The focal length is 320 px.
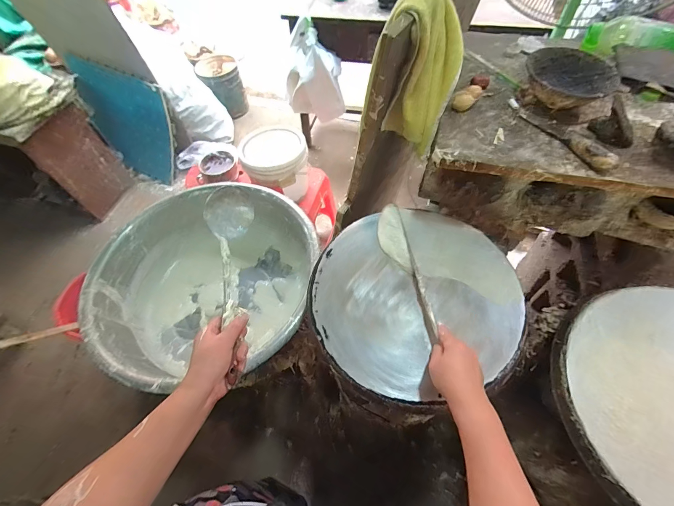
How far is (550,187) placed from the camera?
0.703 meters

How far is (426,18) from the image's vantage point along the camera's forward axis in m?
0.484

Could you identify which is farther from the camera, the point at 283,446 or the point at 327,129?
the point at 327,129

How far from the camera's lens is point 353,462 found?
3.869 ft

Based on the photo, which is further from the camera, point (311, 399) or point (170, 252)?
point (311, 399)

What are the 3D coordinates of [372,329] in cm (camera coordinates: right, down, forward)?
(6.2, 13.2, 55.4)

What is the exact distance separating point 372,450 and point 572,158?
1.130 metres

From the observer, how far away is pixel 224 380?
44.2 centimetres

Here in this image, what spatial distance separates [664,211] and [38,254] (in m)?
2.530

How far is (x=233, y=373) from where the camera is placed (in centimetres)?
45.3

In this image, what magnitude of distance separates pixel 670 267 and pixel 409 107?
2.102ft

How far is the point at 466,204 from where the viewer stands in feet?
2.425

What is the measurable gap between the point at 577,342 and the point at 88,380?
5.818 feet

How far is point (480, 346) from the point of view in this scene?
0.522m

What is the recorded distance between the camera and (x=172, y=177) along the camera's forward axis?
1999 mm

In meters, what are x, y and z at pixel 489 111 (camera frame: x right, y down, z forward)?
(0.282, -0.261, 0.593)

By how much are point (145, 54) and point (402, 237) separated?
5.907 feet

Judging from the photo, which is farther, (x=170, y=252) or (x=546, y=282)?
(x=546, y=282)

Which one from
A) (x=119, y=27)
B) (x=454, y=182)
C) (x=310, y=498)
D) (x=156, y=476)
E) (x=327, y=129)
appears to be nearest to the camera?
(x=156, y=476)

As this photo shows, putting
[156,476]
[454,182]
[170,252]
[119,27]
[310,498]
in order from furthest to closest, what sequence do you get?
1. [119,27]
2. [310,498]
3. [170,252]
4. [454,182]
5. [156,476]

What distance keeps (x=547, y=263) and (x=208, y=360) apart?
3.851ft

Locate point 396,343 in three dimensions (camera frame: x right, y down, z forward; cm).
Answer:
(10.0, 15.3, 54.2)

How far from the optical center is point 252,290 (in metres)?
0.982
